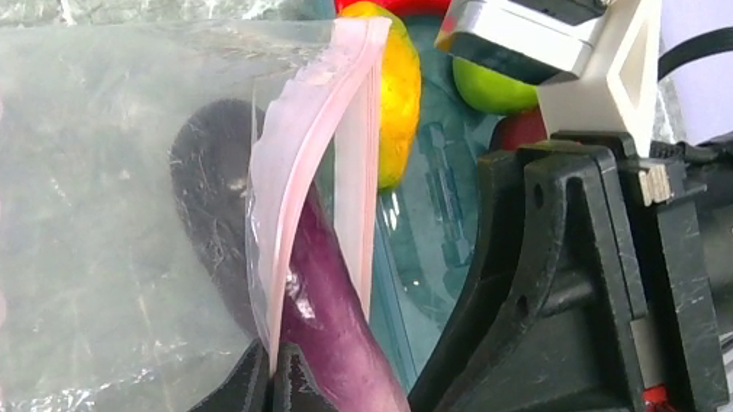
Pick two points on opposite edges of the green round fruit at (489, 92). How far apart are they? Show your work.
Actual size ~ 5.9 cm
Endpoints: (452, 78), (531, 108)
Apparent size = sqrt((531 - 452)**2 + (108 - 78)**2) = 85 px
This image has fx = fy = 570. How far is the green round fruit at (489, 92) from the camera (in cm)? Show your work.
Depth = focal length * actual size / apparent size = 570 * 5.9 / 85 = 39.6 cm
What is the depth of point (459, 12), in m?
0.18
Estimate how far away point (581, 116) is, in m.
0.18
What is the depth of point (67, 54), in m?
0.29
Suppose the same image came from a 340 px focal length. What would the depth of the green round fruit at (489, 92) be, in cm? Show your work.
Depth = focal length * actual size / apparent size = 340 * 5.9 / 85 = 23.6 cm
